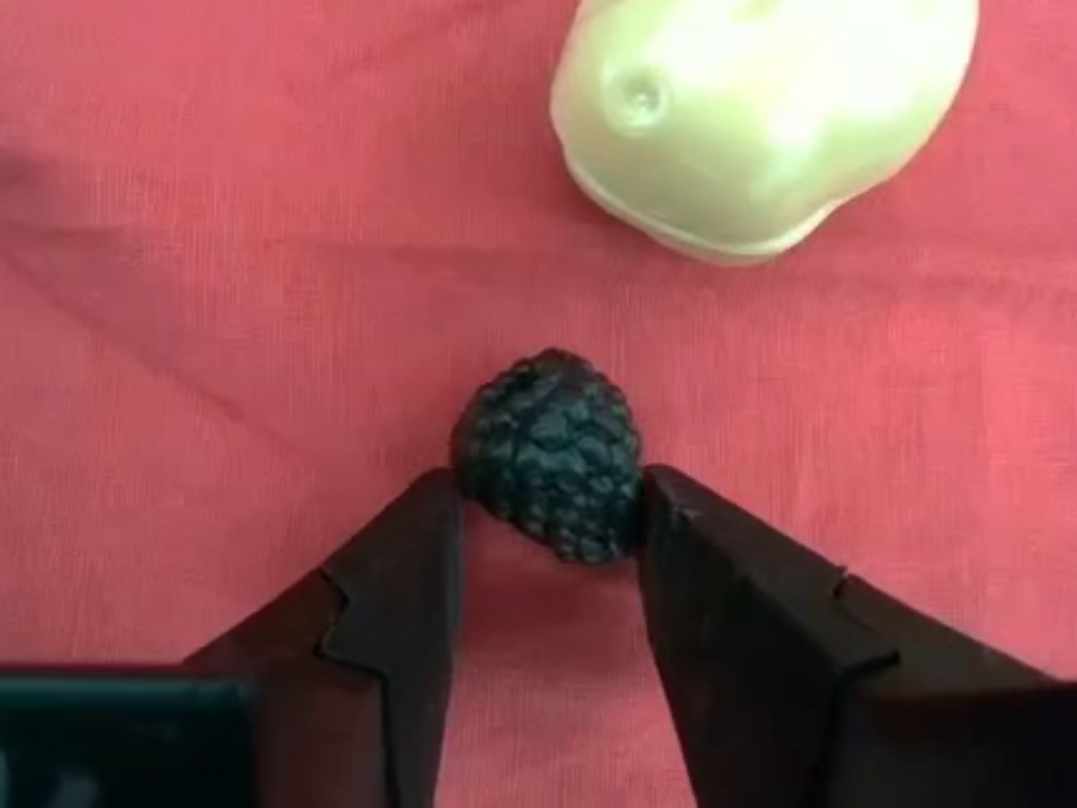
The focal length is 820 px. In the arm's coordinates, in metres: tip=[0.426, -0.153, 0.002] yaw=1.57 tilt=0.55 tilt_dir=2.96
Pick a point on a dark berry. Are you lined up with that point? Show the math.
Dark berry: at (547, 454)
Spot straight below the gripper: (528, 506)
Error right in the picture ~ 0.000 m
Error up in the picture ~ 0.006 m
Picture right, in the arm's axes = (cos(yaw), sin(yaw)) = (cos(1.57), sin(1.57)) = (0.001, 1.000)
Picture up, in the arm's axes = (-sin(yaw), cos(yaw)) = (-1.000, 0.001)
Move = error right * picture right + error up * picture up = 0.000 * (0.001, 1.000) + 0.006 * (-1.000, 0.001) = (-0.006, 0.000) m
New position = tip + move = (0.426, -0.153) + (-0.006, 0.000) = (0.420, -0.153) m
Length of the move = sqrt((-0.006)**2 + 0.000**2) = 0.006 m
Lined up (within 0.02 m)? 0.006 < 0.02, so yes
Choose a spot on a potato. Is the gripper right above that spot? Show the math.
Potato: at (766, 69)
Spot straight below the gripper: (528, 506)
Error right in the picture ~ 0.022 m
Error up in the picture ~ 0.047 m
Picture right, in the arm's axes = (cos(yaw), sin(yaw)) = (cos(1.57), sin(1.57)) = (0.001, 1.000)
Picture up, in the arm's axes = (-sin(yaw), cos(yaw)) = (-1.000, 0.001)
Move = error right * picture right + error up * picture up = 0.022 * (0.001, 1.000) + 0.047 * (-1.000, 0.001) = (-0.047, 0.022) m
New position = tip + move = (0.426, -0.153) + (-0.047, 0.022) = (0.379, -0.131) m
Length of the move = sqrt((-0.047)**2 + 0.022**2) = 0.052 m
Lined up (within 0.02 m)? 0.052 >= 0.02, so no
